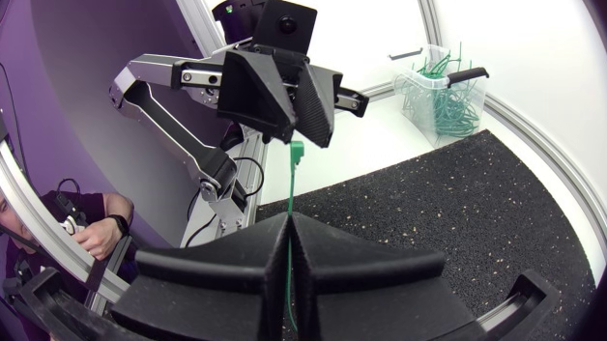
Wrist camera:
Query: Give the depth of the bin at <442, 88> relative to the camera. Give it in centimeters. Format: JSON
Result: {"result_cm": 31.3}
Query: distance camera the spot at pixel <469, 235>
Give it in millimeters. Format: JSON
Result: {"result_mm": 258}
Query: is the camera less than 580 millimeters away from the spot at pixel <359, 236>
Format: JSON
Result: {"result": true}
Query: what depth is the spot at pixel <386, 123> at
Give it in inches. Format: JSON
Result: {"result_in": 23.0}
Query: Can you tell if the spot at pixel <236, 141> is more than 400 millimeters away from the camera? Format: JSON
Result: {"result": true}
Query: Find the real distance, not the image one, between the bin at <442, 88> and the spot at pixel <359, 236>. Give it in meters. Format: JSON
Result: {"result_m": 0.296}
